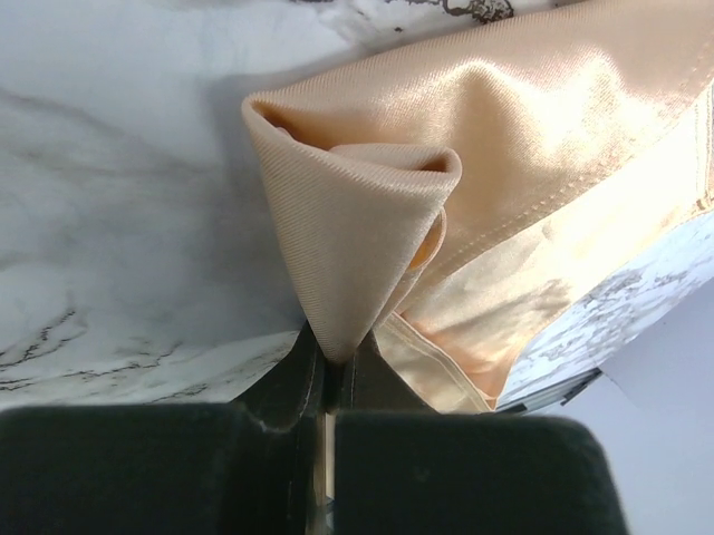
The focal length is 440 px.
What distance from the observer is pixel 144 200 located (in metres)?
0.084

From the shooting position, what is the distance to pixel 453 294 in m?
0.185

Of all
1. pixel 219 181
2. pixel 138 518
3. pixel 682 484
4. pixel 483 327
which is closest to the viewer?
pixel 138 518

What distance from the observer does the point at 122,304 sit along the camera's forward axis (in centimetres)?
10.1

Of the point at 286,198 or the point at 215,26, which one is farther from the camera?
the point at 286,198

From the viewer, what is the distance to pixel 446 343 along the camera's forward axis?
218 millimetres

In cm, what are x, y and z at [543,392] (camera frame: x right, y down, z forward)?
(24.7, 16.1, 58.3)

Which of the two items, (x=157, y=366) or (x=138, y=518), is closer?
(x=138, y=518)

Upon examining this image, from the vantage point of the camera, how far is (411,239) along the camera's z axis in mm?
96

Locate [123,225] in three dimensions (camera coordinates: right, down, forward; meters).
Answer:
(-0.047, -0.009, 0.086)

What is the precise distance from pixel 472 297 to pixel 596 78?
10.1cm

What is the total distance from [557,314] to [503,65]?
201 mm

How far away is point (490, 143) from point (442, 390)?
16.3cm

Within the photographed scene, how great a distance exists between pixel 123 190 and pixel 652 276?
41.0cm

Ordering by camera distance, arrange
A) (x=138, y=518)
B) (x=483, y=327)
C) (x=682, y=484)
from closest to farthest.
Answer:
(x=138, y=518) → (x=483, y=327) → (x=682, y=484)

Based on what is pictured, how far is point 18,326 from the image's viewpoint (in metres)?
0.092

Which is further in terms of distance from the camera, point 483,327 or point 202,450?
point 483,327

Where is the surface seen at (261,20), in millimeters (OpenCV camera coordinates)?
(-16, -41, 70)

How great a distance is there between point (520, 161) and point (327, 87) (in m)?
0.067

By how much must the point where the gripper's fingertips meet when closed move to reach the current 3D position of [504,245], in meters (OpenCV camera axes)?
(0.064, -0.030, 0.026)

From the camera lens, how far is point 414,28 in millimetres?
85

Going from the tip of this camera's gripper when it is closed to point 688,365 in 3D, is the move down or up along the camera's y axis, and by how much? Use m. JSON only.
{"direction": "down", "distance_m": 0.108}

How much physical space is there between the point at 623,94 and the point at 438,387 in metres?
0.163

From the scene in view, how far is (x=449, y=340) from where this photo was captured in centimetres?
21.7

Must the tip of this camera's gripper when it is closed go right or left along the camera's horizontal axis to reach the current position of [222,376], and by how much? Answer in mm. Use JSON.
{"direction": "left", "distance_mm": 40}

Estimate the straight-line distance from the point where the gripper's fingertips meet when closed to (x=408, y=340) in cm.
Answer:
5.1

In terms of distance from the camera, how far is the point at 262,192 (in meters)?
0.097
